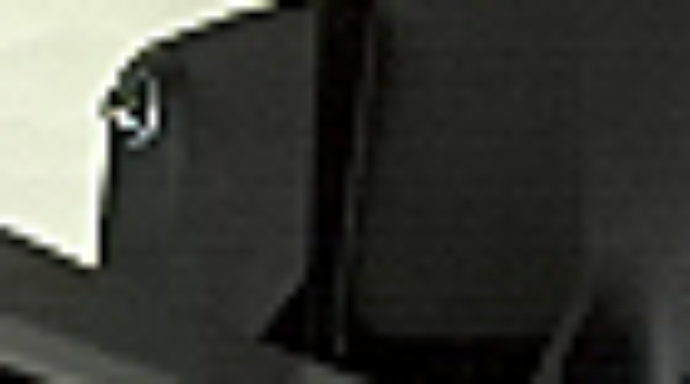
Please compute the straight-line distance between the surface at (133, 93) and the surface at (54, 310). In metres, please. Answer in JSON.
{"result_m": 0.404}
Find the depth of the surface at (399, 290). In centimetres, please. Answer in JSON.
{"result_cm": 54.8}
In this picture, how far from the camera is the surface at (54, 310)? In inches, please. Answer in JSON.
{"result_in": 11.5}
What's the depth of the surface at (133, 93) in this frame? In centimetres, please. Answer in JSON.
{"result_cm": 67.6}
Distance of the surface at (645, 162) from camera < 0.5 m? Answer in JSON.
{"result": true}
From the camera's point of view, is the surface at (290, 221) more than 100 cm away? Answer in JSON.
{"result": false}
